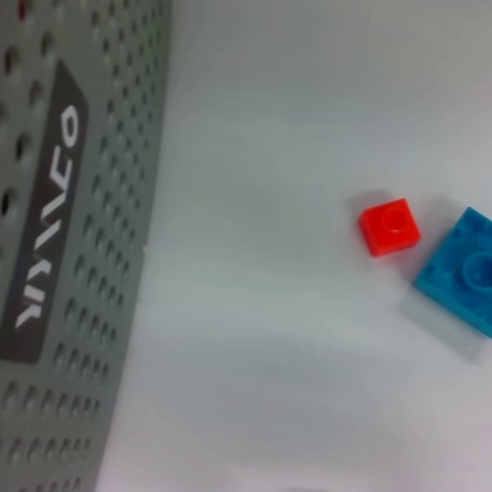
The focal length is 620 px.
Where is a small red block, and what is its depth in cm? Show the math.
Location: (388, 226)
Opposite edges: (382, 205), (397, 250)
Apparent size = √((397 - 382)² + (250 - 205)²) = 47 px
Physical size ≈ 1.6 cm
Distance from the camera = focal length × physical size / apparent size = 620 × 1.6 / 47 = 21.1 cm
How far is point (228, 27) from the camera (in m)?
0.249
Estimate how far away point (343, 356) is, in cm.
21.1
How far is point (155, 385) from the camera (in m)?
0.213
